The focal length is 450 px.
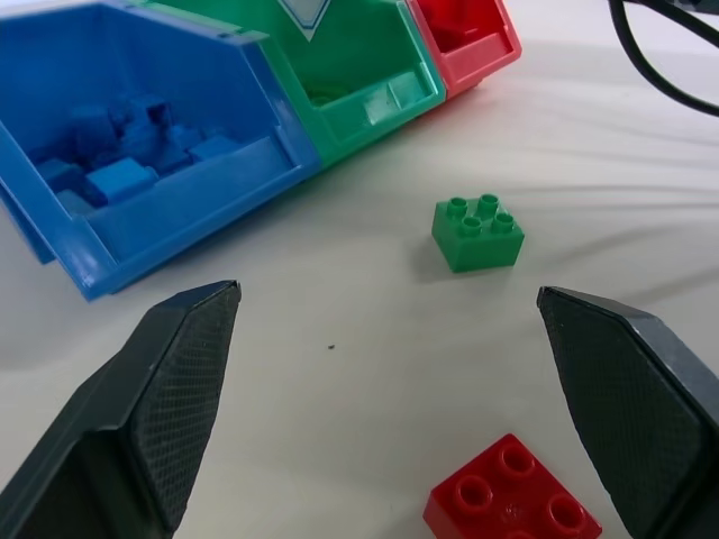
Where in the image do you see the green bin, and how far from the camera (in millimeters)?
(376, 99), 257 millimeters

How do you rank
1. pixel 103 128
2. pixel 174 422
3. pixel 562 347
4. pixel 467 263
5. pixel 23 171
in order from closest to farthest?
pixel 174 422
pixel 562 347
pixel 23 171
pixel 467 263
pixel 103 128

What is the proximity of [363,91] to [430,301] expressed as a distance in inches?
5.22

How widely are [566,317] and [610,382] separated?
1.9 cm

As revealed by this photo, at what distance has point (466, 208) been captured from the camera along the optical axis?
8.36 inches

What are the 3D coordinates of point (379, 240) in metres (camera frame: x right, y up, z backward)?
(0.011, 0.015, -0.227)

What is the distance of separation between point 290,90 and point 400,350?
5.45 inches

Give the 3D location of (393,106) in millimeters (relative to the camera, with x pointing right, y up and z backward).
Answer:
(21, 99, -265)

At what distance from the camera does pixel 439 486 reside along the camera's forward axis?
118mm

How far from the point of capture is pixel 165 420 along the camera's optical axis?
0.06 m

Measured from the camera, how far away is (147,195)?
17.8 cm

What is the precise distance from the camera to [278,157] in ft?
0.69

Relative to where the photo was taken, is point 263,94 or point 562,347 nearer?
point 562,347

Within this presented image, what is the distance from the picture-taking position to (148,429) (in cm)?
6.0

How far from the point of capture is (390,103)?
0.26 m

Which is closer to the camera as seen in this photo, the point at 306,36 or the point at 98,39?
the point at 98,39

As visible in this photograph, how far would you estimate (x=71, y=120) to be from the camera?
24.4 cm
